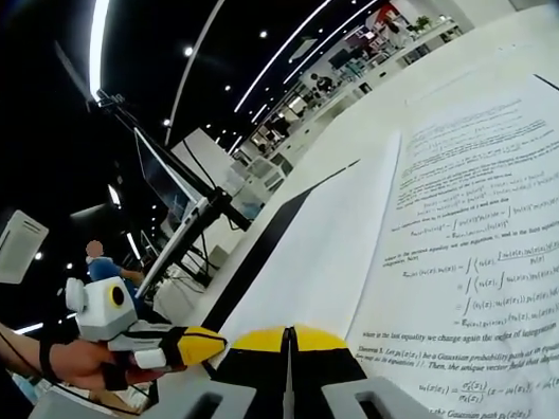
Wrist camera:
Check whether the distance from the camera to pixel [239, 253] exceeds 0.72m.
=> no
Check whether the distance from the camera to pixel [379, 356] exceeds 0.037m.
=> yes
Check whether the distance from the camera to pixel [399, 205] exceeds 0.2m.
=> no
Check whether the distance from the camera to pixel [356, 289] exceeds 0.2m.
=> no
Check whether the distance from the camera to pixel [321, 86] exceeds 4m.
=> yes
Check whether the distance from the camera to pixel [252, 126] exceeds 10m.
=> no
